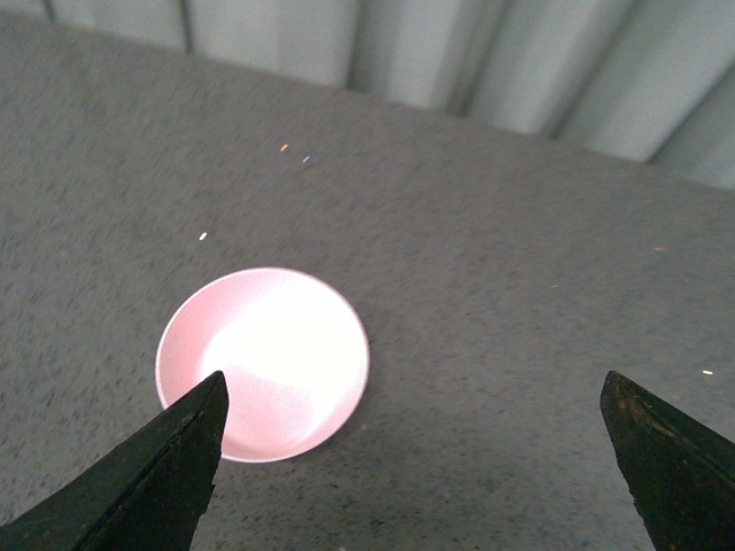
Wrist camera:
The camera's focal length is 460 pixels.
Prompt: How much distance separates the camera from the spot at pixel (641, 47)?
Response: About 41.9 centimeters

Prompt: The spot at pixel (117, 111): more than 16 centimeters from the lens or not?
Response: Yep

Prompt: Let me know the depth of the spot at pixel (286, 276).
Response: About 30.0 centimeters

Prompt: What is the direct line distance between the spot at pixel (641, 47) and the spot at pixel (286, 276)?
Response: About 39.2 centimeters

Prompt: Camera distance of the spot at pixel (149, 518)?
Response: About 7.2 centimeters

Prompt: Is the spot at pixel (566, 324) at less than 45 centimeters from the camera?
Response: Yep

